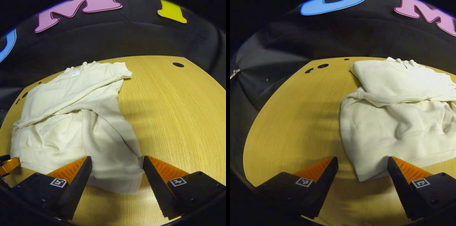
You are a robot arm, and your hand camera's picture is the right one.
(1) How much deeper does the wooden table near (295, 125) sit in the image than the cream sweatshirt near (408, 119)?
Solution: 6.3 centimetres
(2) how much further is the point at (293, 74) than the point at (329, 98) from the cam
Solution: 27.8 centimetres
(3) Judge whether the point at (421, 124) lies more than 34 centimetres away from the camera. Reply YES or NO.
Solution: NO
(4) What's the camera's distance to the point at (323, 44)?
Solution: 39.3 centimetres
